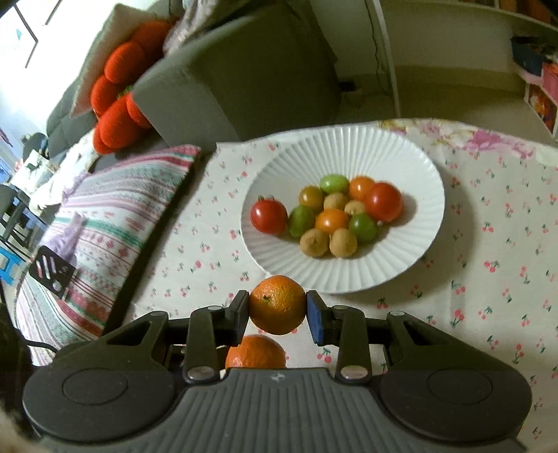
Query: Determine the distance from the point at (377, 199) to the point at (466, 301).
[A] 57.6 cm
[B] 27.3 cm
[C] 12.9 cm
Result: C
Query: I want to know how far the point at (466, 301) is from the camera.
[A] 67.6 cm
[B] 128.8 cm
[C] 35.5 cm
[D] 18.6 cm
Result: D
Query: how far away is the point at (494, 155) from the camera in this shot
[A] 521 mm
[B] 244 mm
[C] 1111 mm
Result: B
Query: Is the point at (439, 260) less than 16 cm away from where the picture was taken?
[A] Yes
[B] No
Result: B
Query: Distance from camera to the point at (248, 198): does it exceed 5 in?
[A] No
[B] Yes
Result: B
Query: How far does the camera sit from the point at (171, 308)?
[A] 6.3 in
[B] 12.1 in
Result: B
